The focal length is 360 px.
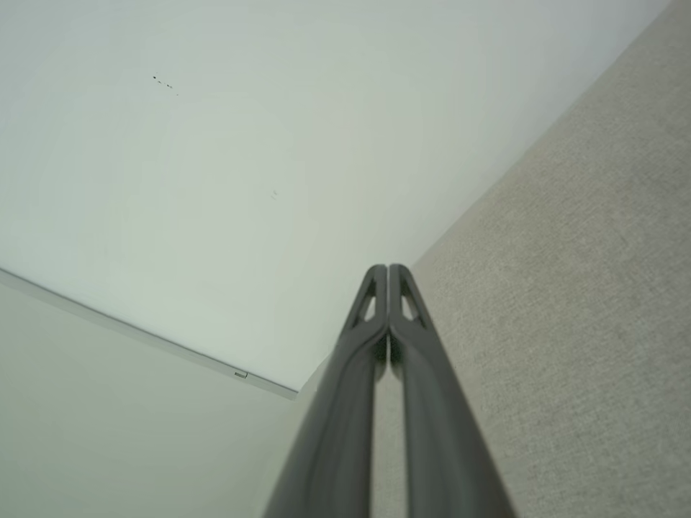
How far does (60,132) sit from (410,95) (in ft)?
2.343

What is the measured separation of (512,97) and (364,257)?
0.419 metres

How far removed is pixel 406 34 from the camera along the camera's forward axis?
1.692 feet

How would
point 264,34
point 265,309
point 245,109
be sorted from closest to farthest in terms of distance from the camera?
point 264,34 < point 245,109 < point 265,309

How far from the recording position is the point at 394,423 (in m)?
0.343

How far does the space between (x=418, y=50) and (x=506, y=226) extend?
0.346m

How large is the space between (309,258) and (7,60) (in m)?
0.682

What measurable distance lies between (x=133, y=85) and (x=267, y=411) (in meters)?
0.923

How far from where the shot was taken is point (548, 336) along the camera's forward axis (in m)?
0.223

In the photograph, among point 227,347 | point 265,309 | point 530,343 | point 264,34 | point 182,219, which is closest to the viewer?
point 530,343

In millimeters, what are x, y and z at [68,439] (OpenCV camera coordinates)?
(-617, 402, 826)

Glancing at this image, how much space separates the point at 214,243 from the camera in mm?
852

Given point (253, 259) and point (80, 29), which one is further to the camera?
point (253, 259)

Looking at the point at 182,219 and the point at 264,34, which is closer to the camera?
the point at 264,34

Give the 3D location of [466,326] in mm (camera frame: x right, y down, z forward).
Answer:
(110, 61, 312)

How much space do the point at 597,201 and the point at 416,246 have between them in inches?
19.42

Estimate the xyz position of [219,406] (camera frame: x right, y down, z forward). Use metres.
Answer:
(-0.361, 0.426, 1.060)

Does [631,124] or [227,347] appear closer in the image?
[631,124]

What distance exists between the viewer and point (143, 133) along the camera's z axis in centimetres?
72.2

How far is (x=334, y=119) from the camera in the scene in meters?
0.619

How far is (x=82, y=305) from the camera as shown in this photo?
102.8 cm

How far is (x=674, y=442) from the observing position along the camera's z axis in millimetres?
137

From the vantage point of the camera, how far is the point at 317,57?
56.6 centimetres
